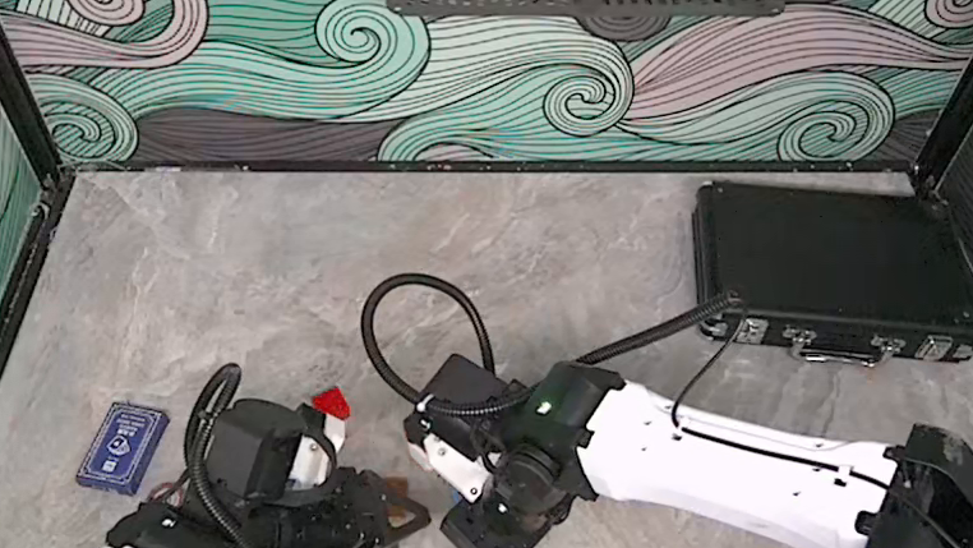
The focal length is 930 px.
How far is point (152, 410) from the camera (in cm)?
98.0
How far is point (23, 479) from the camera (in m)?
0.953
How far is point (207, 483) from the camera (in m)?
0.665
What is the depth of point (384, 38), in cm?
113.8
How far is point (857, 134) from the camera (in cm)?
124.9
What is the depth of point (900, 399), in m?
1.015
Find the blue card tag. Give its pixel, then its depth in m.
(119, 456), 0.945 m
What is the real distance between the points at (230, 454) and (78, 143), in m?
0.738
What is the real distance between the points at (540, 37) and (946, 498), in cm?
75.0
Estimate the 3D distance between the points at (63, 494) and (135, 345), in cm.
18.4
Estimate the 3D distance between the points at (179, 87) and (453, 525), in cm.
69.8
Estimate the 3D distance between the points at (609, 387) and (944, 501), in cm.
20.0
